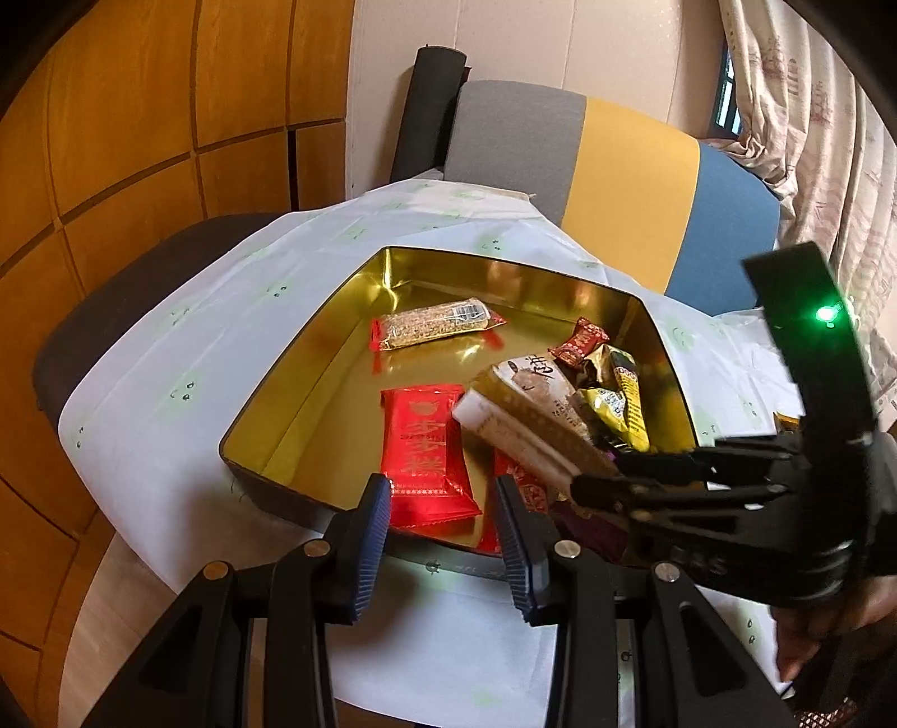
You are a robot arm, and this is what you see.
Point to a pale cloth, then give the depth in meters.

(236, 314), 0.322 m

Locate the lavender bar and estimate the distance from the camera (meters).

Not in this picture.

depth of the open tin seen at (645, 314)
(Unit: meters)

0.285 m.

